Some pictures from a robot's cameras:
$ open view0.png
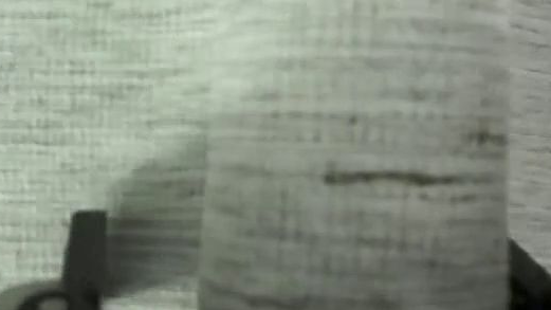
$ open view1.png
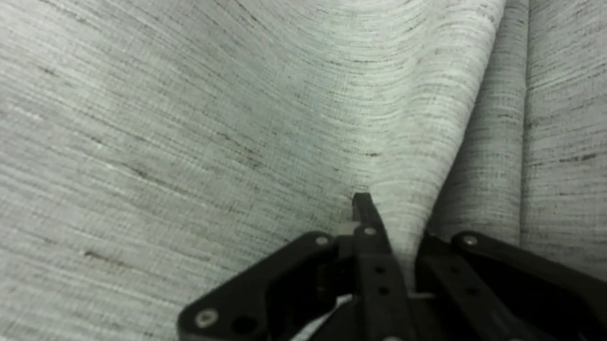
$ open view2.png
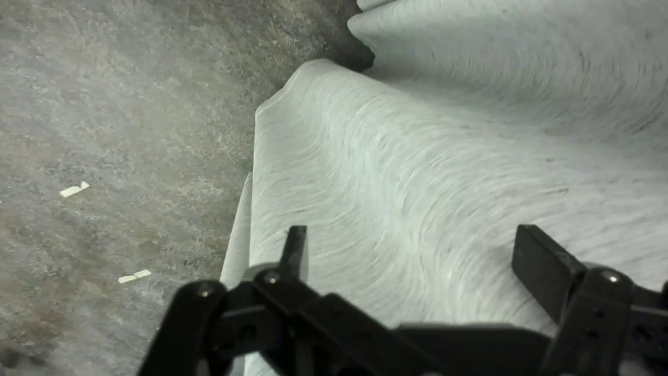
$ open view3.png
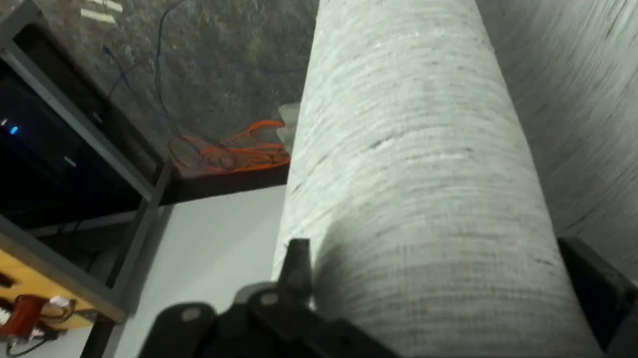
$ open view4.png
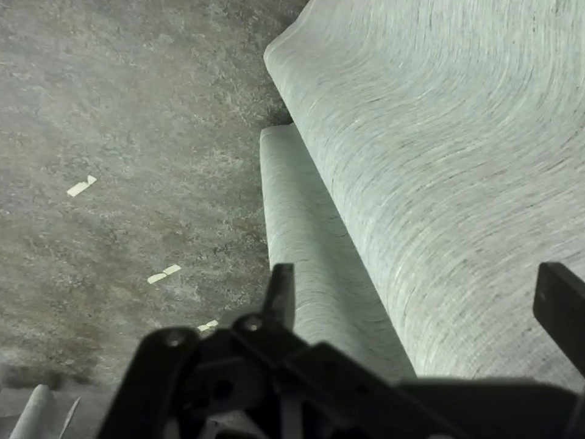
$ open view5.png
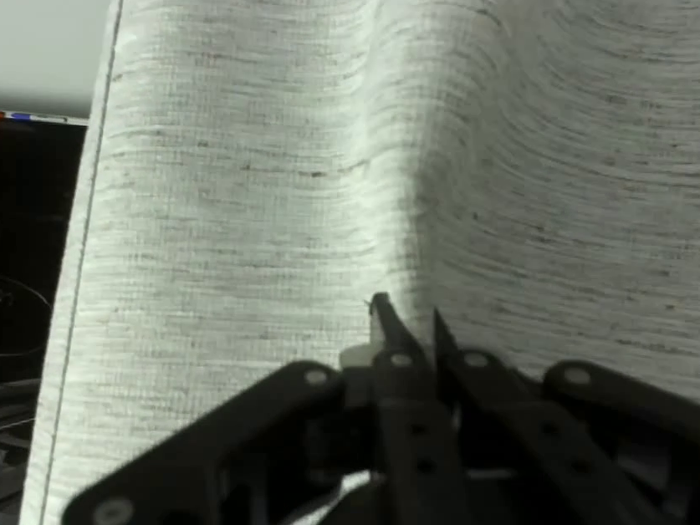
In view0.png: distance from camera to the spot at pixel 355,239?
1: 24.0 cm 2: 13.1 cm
2
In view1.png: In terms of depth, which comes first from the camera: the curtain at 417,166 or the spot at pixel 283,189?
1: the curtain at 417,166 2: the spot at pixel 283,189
1
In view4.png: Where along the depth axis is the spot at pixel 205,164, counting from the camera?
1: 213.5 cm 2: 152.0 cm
2
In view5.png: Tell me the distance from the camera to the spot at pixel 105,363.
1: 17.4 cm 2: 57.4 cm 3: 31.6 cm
1
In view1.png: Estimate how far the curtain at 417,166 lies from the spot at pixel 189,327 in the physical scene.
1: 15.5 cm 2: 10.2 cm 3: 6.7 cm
2
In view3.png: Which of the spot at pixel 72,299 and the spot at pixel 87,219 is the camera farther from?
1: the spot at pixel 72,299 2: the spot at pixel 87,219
2
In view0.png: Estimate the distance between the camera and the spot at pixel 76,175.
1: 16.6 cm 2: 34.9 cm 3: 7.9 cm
1
